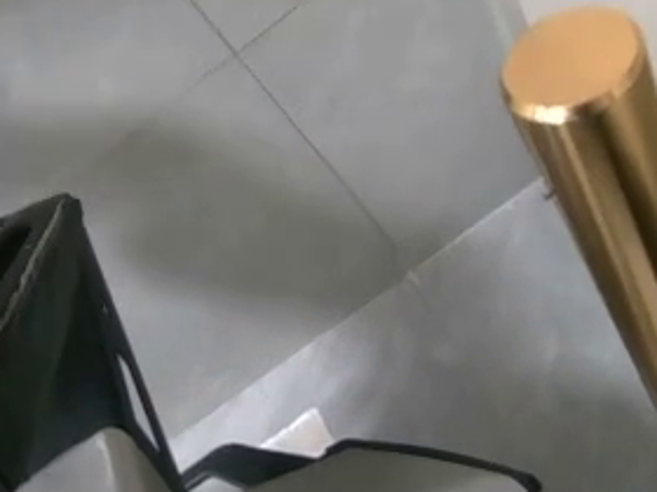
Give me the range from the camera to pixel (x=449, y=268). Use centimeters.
~87.1 centimetres.
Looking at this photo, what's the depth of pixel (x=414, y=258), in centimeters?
~87.9 centimetres.
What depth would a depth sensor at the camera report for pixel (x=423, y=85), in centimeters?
~72.1 centimetres.
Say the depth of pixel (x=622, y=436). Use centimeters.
~69.9 centimetres.
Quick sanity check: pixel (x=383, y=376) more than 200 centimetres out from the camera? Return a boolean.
False
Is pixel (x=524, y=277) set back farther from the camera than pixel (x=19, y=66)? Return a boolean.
True
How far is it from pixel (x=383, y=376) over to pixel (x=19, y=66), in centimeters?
~49.0 centimetres.
